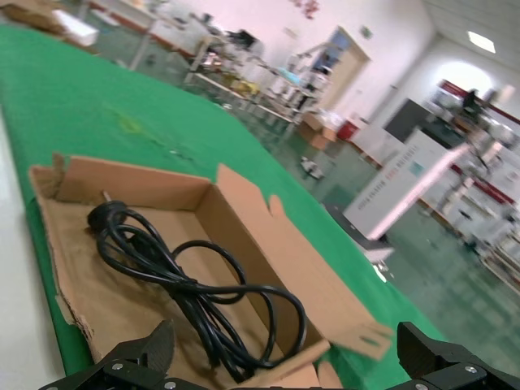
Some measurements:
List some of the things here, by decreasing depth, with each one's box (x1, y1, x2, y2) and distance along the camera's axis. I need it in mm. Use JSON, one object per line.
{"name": "red box", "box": [336, 121, 359, 141], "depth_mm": 6692}
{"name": "brown cardboard box", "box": [297, 113, 336, 150], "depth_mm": 5463}
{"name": "black power cable", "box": [88, 201, 306, 383], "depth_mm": 299}
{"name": "open cardboard box", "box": [29, 155, 392, 388], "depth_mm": 257}

